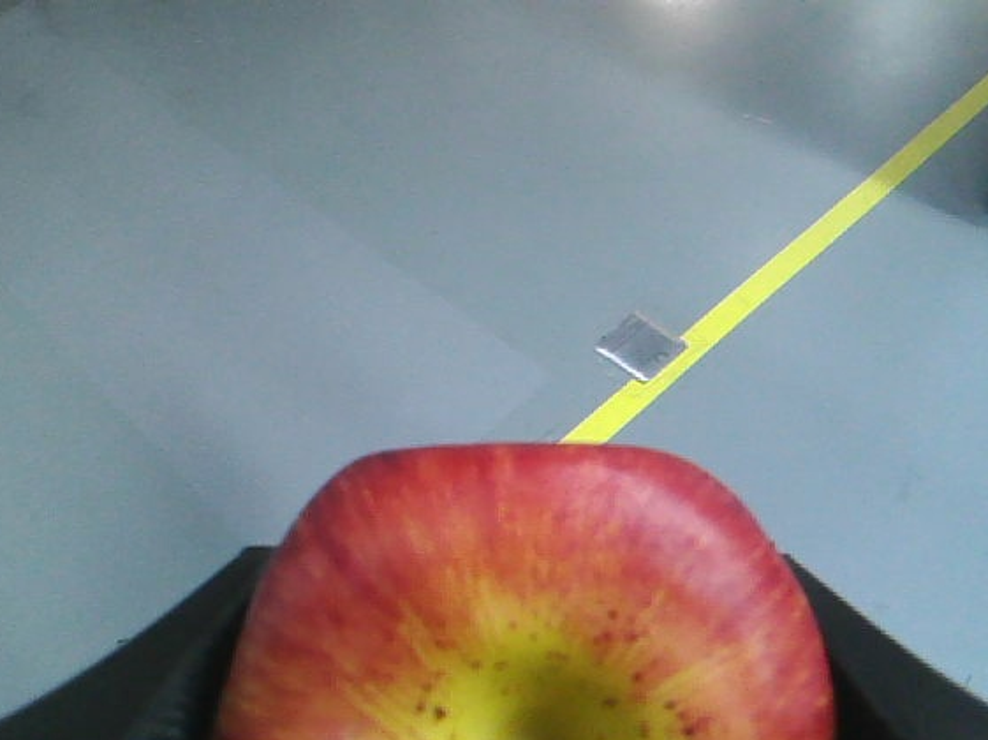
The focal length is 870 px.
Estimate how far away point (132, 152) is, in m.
1.900
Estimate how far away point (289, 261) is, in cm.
164.8
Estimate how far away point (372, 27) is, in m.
2.186
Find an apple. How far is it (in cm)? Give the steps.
Pixel: (506, 643)
Edges: (236, 644), (823, 644)
Span in the image = 823 − 236 = 587 px
Real span ≈ 6.1 cm
Distance from the camera = focal length × real span ÷ span in the image = 870 × 6.1 ÷ 587 = 9.0 cm
